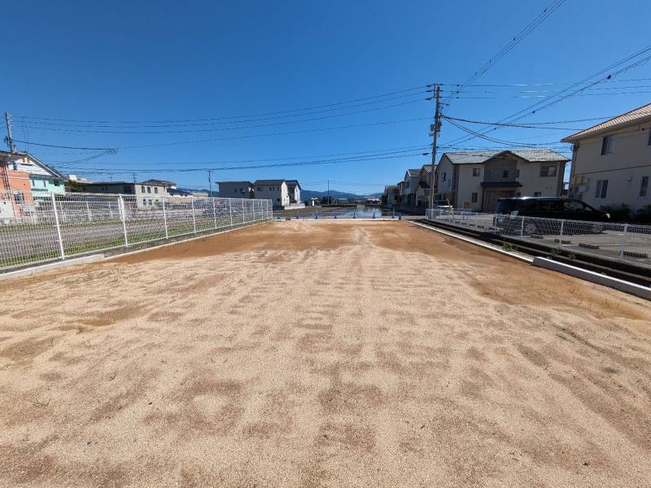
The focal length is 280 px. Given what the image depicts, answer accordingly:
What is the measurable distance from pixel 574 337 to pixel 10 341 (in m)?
6.25

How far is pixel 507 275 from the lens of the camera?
567 centimetres

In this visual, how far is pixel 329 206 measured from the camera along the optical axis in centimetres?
6016

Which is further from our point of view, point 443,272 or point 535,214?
point 535,214

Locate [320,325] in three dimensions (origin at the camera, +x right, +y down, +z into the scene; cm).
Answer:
(-7, 101, 341)

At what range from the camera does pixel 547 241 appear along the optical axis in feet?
24.6

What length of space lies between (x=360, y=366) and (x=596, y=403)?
1.83m

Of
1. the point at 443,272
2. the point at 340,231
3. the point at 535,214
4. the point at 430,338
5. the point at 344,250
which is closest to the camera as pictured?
the point at 430,338

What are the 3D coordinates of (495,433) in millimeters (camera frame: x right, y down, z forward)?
(1153, 1286, 1883)

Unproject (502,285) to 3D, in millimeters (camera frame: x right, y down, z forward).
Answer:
(3206, 744, 5020)

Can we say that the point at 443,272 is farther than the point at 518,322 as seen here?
Yes

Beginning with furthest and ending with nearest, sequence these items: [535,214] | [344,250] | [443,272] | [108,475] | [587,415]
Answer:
[535,214], [344,250], [443,272], [587,415], [108,475]

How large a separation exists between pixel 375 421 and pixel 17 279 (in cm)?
723

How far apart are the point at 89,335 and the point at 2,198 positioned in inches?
214

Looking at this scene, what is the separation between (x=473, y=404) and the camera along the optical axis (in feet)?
7.00

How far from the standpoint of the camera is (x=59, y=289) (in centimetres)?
473

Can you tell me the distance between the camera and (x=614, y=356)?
8.98 ft

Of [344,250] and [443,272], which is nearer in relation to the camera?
[443,272]

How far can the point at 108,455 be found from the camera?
1.73m

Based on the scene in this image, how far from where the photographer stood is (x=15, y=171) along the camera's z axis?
21203 millimetres

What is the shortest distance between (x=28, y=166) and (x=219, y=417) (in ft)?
119

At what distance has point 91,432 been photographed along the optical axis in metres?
1.90

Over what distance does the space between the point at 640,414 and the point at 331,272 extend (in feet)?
14.8
